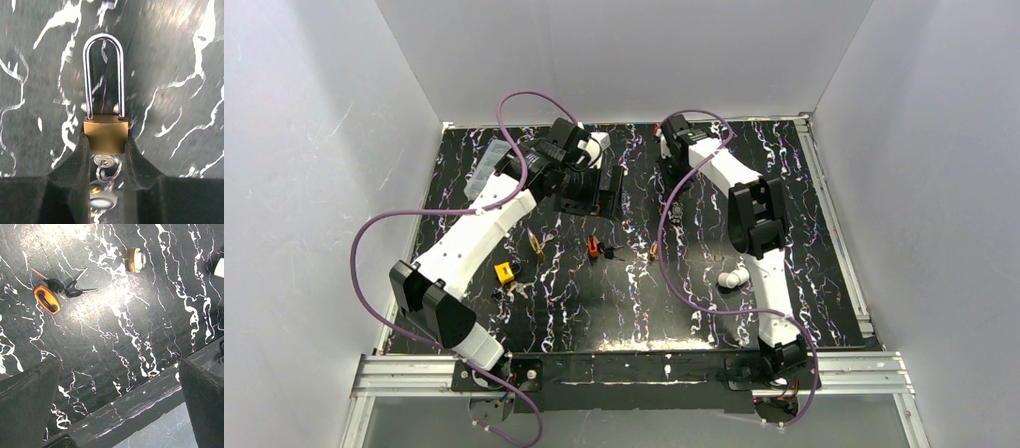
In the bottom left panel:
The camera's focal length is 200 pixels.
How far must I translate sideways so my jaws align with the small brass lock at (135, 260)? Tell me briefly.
I'd say 0.024 metres to the right.
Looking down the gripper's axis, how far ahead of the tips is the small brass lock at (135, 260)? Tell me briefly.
0.218 metres in the pointing direction.
